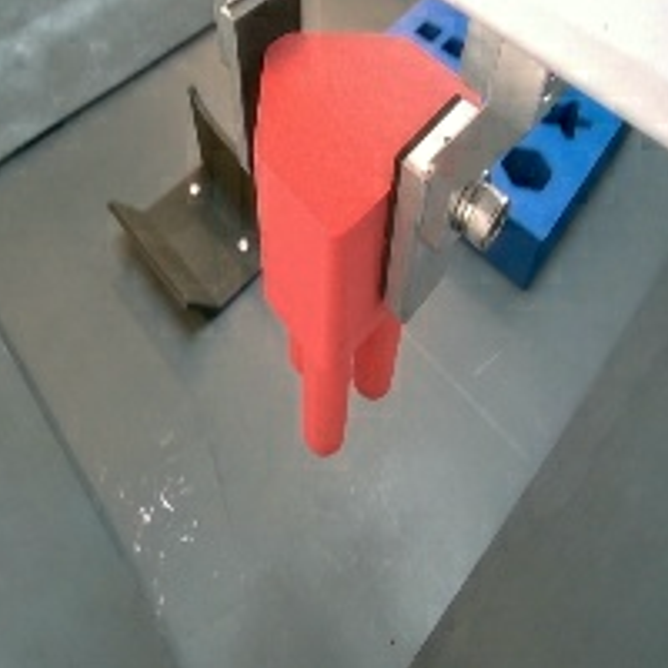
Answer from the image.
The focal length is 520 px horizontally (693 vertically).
Prompt: Could you tell me how far apart the spot at (x=105, y=632) and the spot at (x=21, y=205) really are? Answer in millimetres.
Response: Approximately 346 millimetres.

Prompt: Estimate the distance between the camera and the spot at (x=105, y=632). Answer in millimetres.
Response: Looks like 308 millimetres.

Prompt: What is the Euclidean distance between the spot at (x=395, y=506) and the spot at (x=395, y=539)? Answer in millimetres.
Response: Straight line: 18 millimetres.

Prompt: Tell me how far into the scene the spot at (x=395, y=539) sits, measured from the camera. Answer in millimetres.
Response: Depth: 367 millimetres.

Prompt: Depth-wise, the spot at (x=395, y=506) or the spot at (x=21, y=205): which comes first?
Response: Pretty sure it's the spot at (x=395, y=506).

Prompt: Depth ordering question: the spot at (x=592, y=516) in front of the spot at (x=208, y=222) relative to the camera? Answer yes or no.
Response: yes

Prompt: Between the spot at (x=208, y=222) and the spot at (x=158, y=649), how far is it? Answer in millimetres.
Response: The distance is about 277 millimetres.

Prompt: i need the depth for the spot at (x=158, y=649)
Answer in millimetres.
Response: The camera is 321 millimetres from the spot at (x=158, y=649).

